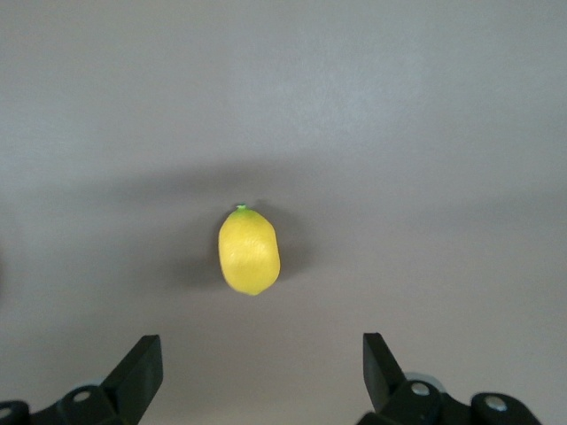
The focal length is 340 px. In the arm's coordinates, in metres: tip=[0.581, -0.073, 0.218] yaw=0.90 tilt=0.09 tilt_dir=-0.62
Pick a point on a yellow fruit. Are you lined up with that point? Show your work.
Yellow fruit: at (249, 254)
Spot straight below the gripper: (272, 237)
Offset right in the image ≈ -0.021 m
Offset up in the image ≈ -0.013 m
Image right, in the arm's axes = (cos(yaw), sin(yaw)) = (cos(0.90), sin(0.90)) = (0.622, 0.783)
Image up, in the arm's axes = (-sin(yaw), cos(yaw)) = (-0.783, 0.622)
Move = offset right × image right + offset up × image up = -0.021 × (0.622, 0.783) + (-0.013) × (-0.783, 0.622) = (-0.003, -0.025) m
Goal = tip + move = (0.581, -0.073) + (-0.003, -0.025) = (0.578, -0.098) m
Distance to move = √((-0.003)² + (-0.025)²) = 0.025 m
Lined up (within 0.02 m)? 0.025 ≥ 0.02, so no
